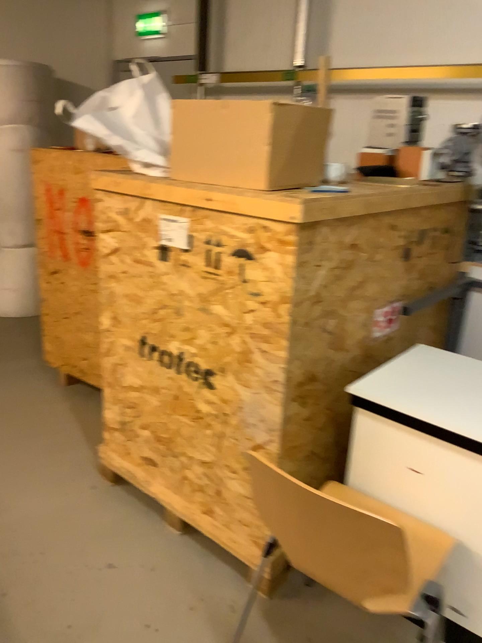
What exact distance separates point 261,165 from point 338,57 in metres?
2.33

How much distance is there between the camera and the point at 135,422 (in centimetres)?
220

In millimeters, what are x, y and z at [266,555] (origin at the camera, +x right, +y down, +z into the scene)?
(91, 835, 1854)

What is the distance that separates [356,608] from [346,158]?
2.70 meters

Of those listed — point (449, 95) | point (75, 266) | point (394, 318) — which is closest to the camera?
point (394, 318)

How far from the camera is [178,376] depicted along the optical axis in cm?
195

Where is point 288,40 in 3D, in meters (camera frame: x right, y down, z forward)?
(0.34, -1.92, 3.74)

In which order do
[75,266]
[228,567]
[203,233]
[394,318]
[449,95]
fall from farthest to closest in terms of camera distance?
[449,95]
[75,266]
[394,318]
[228,567]
[203,233]

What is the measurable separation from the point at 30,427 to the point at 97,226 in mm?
1337

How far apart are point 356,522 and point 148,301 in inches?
44.6

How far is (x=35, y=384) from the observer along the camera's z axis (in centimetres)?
326

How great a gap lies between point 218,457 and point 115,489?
2.44 feet

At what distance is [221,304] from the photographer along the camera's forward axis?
1.74 meters

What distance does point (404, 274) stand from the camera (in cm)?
226

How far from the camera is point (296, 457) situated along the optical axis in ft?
6.33

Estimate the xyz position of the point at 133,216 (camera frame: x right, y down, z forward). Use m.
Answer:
(-0.39, -0.36, 1.93)

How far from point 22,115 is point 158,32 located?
4.42ft

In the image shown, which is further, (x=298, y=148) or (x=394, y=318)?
(x=394, y=318)

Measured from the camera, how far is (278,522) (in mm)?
1362

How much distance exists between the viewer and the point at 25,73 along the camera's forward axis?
13.9 ft

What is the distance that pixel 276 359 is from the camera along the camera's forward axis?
1646mm

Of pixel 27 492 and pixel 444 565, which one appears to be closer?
pixel 444 565

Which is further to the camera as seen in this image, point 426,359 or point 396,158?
point 396,158
